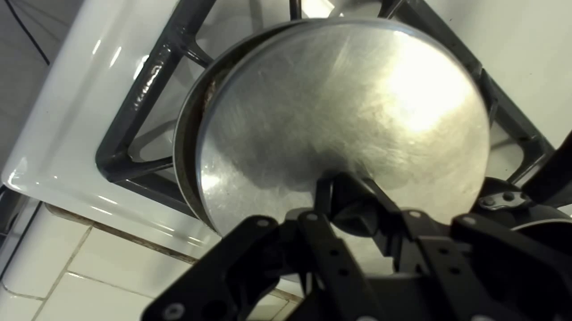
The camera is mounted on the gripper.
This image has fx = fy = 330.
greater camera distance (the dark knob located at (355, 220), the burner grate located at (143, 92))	burner grate
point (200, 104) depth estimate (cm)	18
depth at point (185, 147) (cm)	18
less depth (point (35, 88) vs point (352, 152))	point (352, 152)
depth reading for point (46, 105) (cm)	24
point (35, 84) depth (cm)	109
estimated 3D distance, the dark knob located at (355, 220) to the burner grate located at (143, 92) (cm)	19
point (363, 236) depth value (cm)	15
